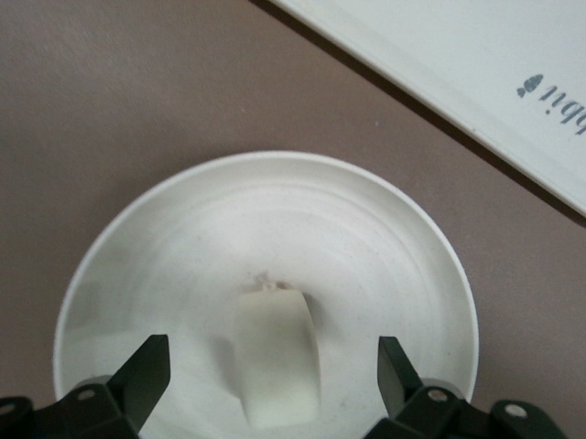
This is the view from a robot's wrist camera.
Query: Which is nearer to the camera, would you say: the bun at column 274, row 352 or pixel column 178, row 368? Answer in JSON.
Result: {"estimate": "bun at column 274, row 352"}
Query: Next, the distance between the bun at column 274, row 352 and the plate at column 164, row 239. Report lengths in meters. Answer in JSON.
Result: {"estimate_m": 0.073}
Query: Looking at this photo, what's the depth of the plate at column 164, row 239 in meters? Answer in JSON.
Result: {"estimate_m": 0.167}
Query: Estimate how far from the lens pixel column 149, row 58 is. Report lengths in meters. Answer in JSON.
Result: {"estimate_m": 0.169}
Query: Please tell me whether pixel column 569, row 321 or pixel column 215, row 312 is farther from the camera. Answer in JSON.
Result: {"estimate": "pixel column 569, row 321"}
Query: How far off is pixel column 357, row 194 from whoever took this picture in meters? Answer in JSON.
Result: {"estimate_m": 0.173}
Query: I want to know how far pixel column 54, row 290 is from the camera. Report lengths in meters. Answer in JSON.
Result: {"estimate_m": 0.176}
